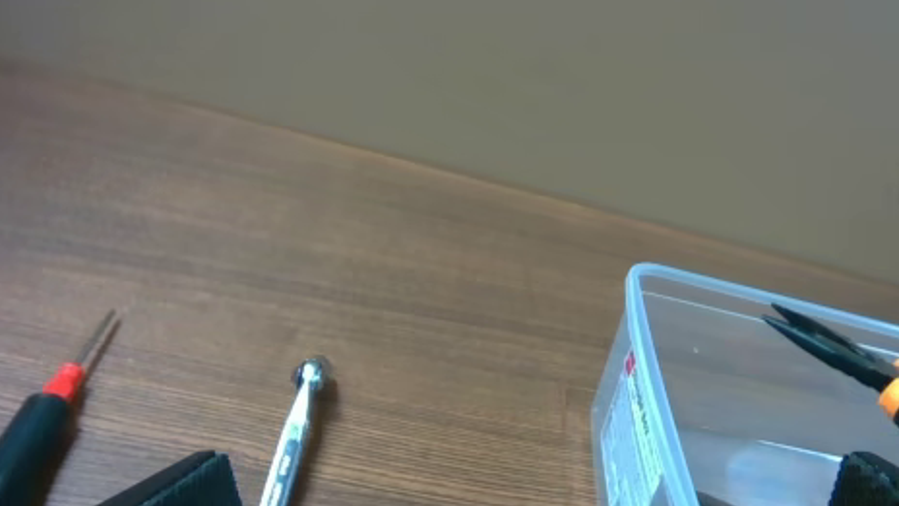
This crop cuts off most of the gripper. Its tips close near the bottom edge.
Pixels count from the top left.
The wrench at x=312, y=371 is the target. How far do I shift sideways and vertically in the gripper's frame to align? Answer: left 11.3 centimetres / down 11.5 centimetres
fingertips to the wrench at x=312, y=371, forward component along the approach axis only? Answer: around 18.6 centimetres
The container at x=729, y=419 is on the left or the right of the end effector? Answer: right
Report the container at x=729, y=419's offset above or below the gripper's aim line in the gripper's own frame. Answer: down 18.5 centimetres
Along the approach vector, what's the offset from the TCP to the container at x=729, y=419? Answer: around 23.2 centimetres
